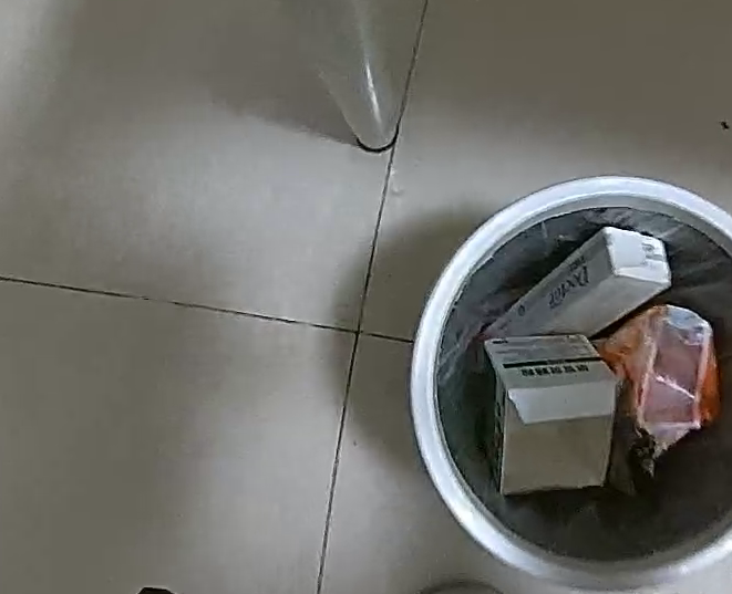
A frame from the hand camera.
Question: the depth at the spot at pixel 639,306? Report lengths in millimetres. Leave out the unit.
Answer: 450

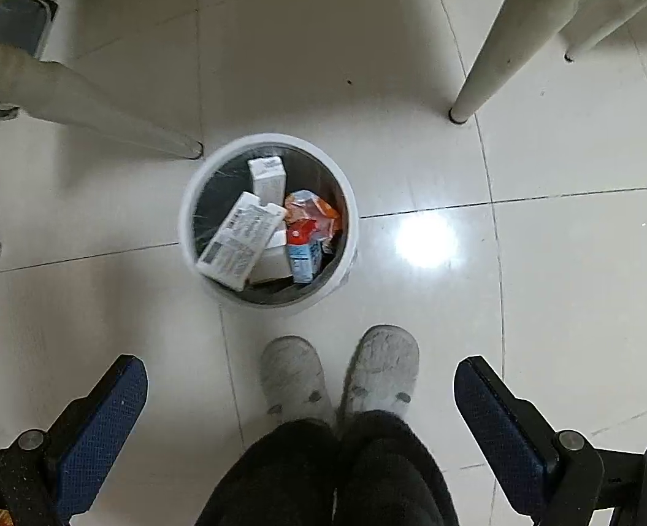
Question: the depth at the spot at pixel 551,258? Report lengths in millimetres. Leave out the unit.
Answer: 687

